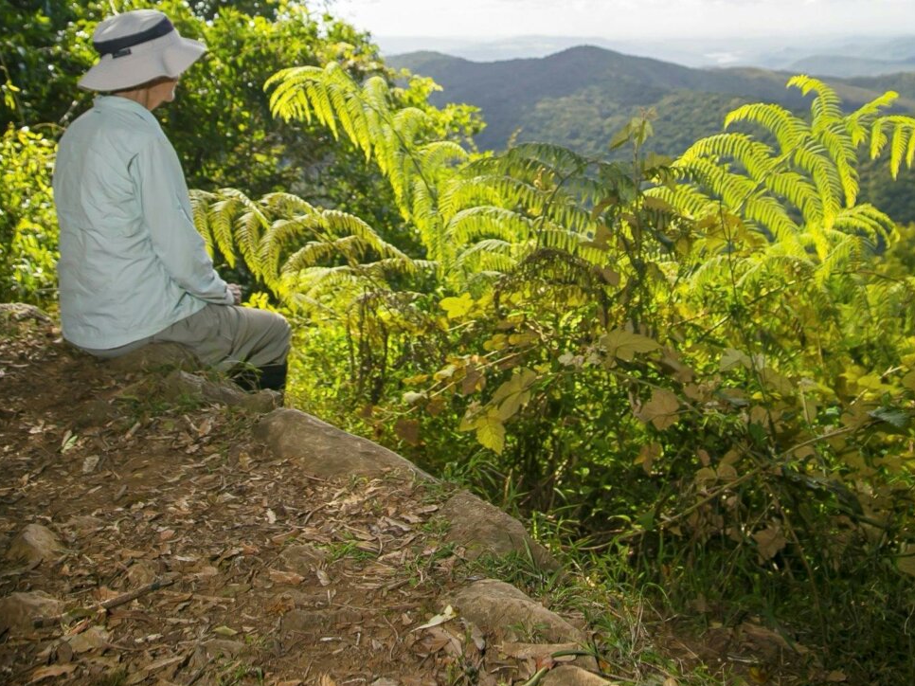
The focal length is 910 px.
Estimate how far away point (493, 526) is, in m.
2.631
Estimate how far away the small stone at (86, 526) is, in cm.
260.0
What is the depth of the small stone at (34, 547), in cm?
243.9
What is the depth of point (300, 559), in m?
2.473
